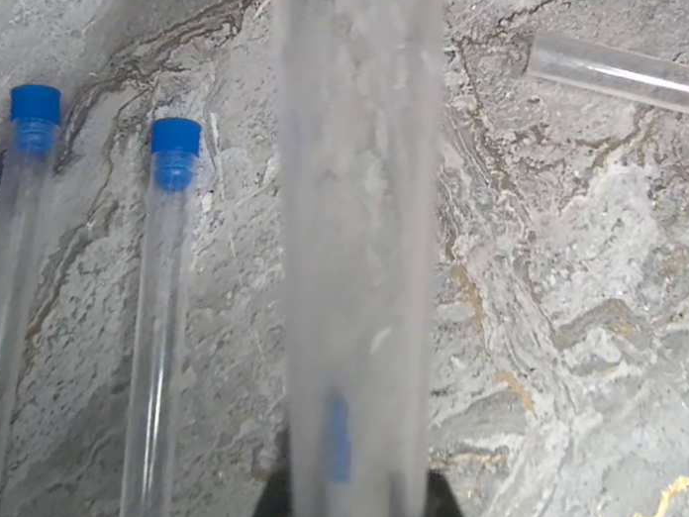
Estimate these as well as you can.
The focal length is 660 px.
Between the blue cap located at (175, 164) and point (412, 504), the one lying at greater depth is the blue cap located at (175, 164).
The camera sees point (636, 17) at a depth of 223 millimetres.
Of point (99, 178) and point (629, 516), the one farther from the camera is point (99, 178).
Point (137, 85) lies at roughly 238 millimetres from the camera.
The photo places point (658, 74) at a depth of 219 millimetres.
